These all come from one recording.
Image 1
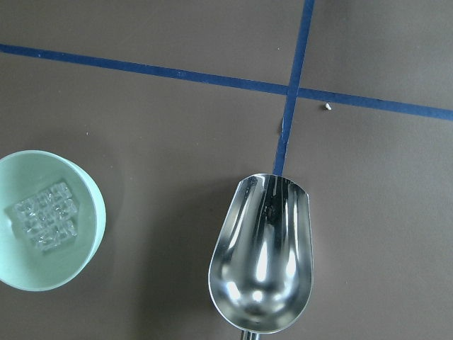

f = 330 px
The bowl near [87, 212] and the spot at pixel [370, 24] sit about 14.1 inches from each other.
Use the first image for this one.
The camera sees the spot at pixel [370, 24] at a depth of 13.2 inches.
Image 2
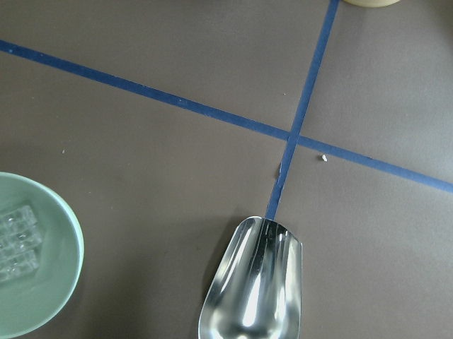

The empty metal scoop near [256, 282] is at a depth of 12.5 inches.
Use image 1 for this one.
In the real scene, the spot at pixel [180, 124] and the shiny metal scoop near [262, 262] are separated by 6.6 inches, point to point.
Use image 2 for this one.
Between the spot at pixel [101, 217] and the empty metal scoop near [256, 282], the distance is 6.5 inches.
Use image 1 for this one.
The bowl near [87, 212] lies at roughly 14.2 inches from the camera.
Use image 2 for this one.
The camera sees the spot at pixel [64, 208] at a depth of 11.1 inches.
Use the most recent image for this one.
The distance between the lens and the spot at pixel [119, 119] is 12.8 inches.
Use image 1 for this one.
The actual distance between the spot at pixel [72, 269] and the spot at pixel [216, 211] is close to 6.2 inches.
